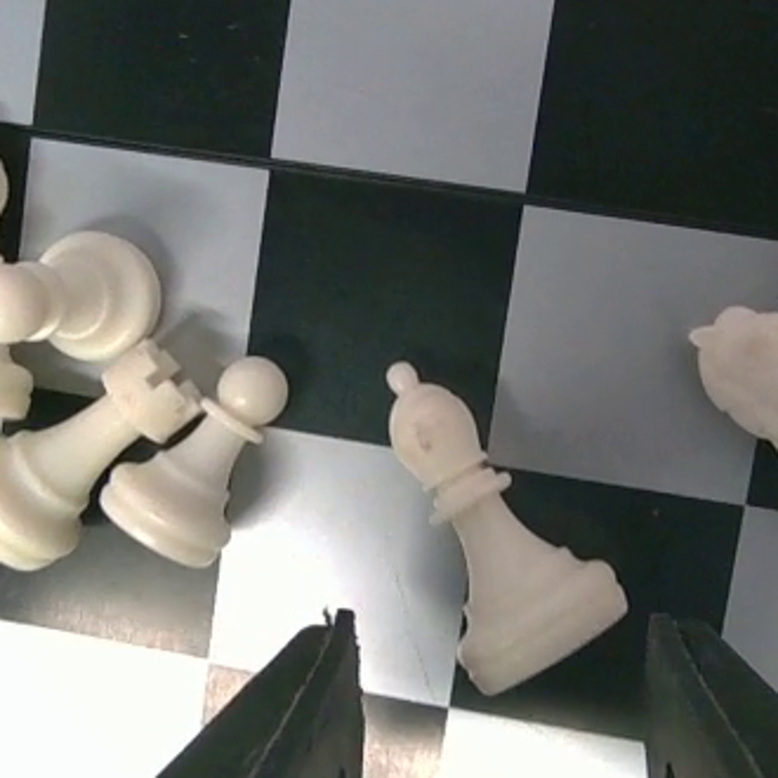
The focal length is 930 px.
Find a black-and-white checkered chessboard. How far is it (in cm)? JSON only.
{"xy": [430, 69], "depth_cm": 11.0}
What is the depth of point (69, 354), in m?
0.116
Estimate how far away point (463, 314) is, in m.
0.112
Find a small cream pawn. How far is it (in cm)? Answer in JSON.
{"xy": [168, 500], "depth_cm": 10.4}
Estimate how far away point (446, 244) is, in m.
0.111
